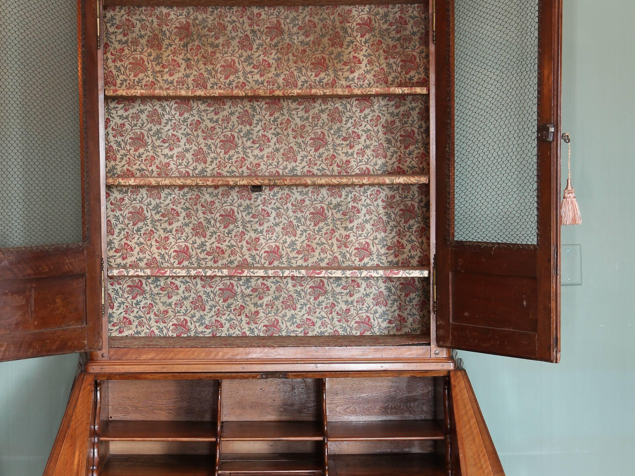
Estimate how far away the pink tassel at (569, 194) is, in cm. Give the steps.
Opposite edges: (569, 134), (568, 225)
Real size ≈ 27.3 cm
Apparent size = √((569 - 568)² + (225 - 134)²) = 91 px
Focal length ≈ 880 px
Distance from the camera = focal length · real size / apparent size = 880 · 27.3 / 91 = 264.0 cm
